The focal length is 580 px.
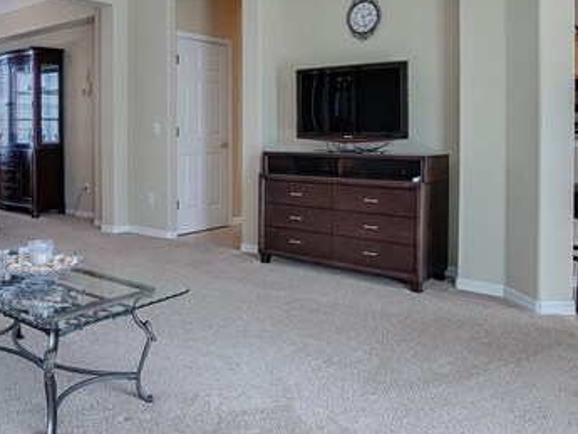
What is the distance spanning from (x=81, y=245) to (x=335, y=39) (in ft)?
9.12

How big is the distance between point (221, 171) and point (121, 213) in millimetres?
1155

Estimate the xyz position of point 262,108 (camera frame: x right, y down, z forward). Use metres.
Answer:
(-0.22, -0.90, 4.70)

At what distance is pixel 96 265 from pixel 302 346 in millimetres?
1969

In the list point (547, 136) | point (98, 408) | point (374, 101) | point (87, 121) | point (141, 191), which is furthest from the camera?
point (87, 121)

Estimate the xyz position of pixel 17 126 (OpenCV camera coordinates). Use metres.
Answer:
(-3.39, -1.11, 6.79)

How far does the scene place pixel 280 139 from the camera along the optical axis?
193 inches

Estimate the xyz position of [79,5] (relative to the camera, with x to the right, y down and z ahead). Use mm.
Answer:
(-2300, -2318, 5916)

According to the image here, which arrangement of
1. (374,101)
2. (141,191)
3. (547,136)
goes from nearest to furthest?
(547,136) → (374,101) → (141,191)

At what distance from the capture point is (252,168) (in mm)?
4750

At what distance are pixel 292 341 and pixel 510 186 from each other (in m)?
1.69

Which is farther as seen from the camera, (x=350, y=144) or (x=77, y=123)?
(x=77, y=123)

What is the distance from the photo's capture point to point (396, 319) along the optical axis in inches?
131

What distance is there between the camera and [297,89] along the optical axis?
445 centimetres

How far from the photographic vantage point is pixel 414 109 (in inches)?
169

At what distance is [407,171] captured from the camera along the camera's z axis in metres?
3.86

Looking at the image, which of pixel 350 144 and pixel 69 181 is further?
pixel 69 181

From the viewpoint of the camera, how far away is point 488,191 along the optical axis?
12.4 ft

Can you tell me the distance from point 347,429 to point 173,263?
258 centimetres

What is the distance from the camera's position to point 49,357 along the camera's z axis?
187 cm

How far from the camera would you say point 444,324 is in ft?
10.7

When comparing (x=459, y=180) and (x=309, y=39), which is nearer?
(x=459, y=180)

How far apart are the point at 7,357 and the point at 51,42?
18.4 ft
